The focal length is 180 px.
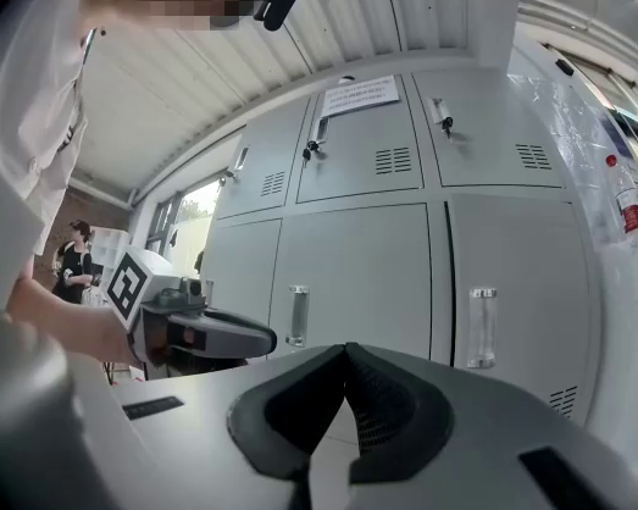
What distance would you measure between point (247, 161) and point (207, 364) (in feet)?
1.840

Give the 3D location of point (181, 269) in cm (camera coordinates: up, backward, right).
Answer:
(-17.2, -205.7, -170.4)

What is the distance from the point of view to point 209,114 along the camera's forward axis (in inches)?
60.38

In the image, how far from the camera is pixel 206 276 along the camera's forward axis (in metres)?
0.488

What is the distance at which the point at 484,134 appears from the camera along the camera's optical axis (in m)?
0.240

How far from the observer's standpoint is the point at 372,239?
0.984 feet

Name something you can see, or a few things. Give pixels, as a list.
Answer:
- clear handle [481, 326]

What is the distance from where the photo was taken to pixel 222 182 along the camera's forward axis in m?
0.517

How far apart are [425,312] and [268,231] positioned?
34.9cm

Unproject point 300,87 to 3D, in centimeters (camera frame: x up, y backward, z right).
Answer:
(128.2, -113.7, -18.3)

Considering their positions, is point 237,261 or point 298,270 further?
point 237,261

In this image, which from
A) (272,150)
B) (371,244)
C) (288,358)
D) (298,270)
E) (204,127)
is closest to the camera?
(288,358)

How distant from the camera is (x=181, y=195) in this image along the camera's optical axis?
2574 millimetres

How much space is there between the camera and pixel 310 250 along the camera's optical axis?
351 mm

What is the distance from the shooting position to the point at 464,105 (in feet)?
0.886

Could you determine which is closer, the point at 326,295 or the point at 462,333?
the point at 462,333

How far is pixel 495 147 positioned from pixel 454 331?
13.90 inches

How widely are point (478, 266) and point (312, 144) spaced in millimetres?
412
